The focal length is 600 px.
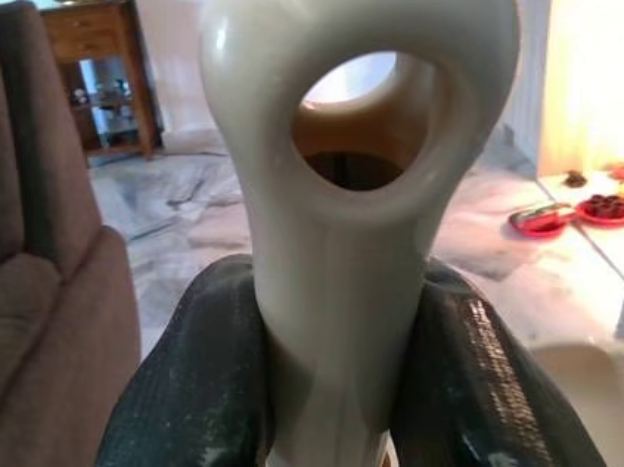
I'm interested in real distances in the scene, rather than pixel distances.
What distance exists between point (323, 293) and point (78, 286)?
2.718 feet

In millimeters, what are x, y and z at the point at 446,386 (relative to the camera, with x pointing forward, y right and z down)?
(66, 14, 17)

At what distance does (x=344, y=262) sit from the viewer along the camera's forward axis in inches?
2.54

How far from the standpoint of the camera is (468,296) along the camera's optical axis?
0.256 ft

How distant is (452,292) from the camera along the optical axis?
7.9 centimetres

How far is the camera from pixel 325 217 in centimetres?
6.2

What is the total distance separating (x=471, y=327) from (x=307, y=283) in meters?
0.02

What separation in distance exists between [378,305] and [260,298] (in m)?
0.01

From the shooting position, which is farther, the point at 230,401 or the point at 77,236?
the point at 77,236

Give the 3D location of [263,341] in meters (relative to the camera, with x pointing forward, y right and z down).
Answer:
(0.075, -0.006, 0.014)

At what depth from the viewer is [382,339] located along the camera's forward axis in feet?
0.24

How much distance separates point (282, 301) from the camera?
71mm

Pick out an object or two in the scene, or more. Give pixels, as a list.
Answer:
- broom handle (338, 181)

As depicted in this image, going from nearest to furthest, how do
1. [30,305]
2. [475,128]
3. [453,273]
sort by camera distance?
1. [475,128]
2. [453,273]
3. [30,305]

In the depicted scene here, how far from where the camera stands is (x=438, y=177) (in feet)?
0.21

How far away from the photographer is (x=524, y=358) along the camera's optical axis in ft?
0.22

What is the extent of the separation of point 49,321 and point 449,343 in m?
0.79
